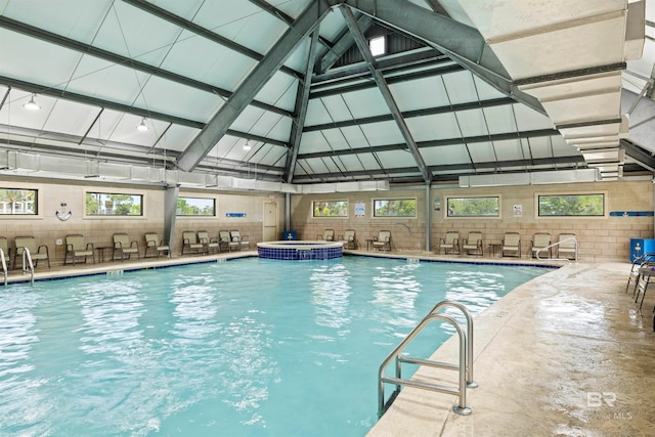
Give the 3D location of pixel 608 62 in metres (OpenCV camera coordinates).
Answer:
(1.60, -0.89, 2.15)

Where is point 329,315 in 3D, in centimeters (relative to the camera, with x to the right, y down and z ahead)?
(2, 142, 551)

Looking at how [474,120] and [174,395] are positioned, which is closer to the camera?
[174,395]

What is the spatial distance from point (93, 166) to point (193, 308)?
15.6ft

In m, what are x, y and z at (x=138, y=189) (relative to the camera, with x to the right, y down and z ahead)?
(-5.79, -0.88, 11.60)

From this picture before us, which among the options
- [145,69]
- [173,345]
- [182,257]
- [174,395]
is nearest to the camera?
[174,395]

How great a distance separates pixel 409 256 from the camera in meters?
12.0

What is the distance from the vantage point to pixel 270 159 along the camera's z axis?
551 inches

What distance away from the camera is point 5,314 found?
5.45 metres

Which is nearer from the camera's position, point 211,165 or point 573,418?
point 573,418

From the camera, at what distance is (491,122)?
10219mm

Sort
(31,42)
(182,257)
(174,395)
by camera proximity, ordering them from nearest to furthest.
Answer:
(174,395) < (31,42) < (182,257)

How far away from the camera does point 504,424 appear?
213 cm

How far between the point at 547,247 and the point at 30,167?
485 inches

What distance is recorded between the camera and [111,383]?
10.8ft

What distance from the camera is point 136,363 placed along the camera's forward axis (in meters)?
3.73

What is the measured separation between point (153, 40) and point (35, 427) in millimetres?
7058

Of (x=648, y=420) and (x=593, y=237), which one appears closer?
(x=648, y=420)

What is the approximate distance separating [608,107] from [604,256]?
9.39 m

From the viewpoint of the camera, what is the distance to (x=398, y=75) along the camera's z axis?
954cm

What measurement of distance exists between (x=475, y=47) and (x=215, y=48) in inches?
211

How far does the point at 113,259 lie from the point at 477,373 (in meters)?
10.9

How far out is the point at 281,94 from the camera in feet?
35.8
